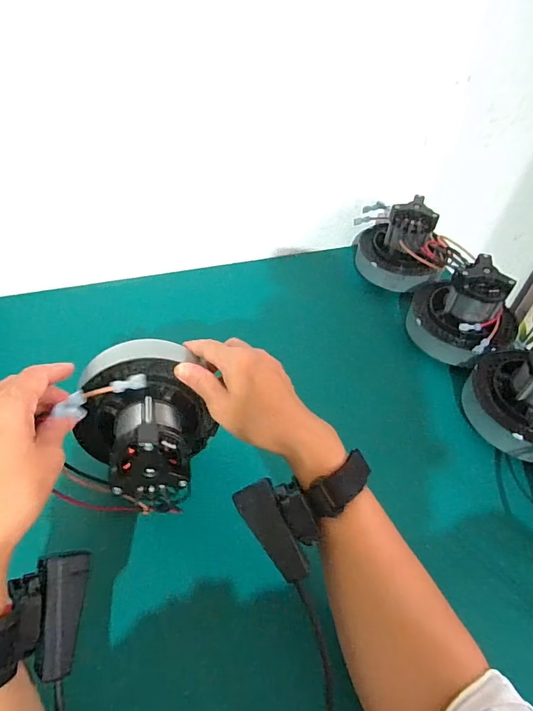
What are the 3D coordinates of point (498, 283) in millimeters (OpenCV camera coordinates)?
(265, -82, 481)

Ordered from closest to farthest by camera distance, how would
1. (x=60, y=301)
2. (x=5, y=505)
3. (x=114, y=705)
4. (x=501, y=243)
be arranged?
(x=5, y=505) → (x=114, y=705) → (x=60, y=301) → (x=501, y=243)

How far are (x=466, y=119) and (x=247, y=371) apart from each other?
53.9cm

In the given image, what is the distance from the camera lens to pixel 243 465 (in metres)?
0.411

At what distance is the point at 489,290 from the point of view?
48.7 cm

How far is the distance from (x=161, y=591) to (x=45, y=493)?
0.513 feet

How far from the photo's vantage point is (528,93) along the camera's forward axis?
0.602 meters

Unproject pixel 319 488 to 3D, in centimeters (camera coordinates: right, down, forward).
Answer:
(3.7, 9.3, 29.6)

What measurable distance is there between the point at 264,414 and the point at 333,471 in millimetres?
64

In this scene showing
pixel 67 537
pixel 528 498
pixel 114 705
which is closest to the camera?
pixel 114 705

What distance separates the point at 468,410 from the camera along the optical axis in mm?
475

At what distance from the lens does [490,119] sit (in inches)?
24.35

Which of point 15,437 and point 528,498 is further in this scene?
point 528,498

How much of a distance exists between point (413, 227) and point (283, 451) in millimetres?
402

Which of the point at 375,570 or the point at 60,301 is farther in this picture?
the point at 60,301

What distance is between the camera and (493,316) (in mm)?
512

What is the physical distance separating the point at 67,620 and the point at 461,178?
0.755 metres

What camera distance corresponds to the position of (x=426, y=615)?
0.275m

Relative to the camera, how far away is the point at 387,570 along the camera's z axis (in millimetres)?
285

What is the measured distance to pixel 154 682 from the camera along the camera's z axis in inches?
13.10

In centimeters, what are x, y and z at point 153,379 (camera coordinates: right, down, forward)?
(-9.6, 2.0, 36.0)

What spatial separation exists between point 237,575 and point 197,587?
0.036m

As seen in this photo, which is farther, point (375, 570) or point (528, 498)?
point (528, 498)
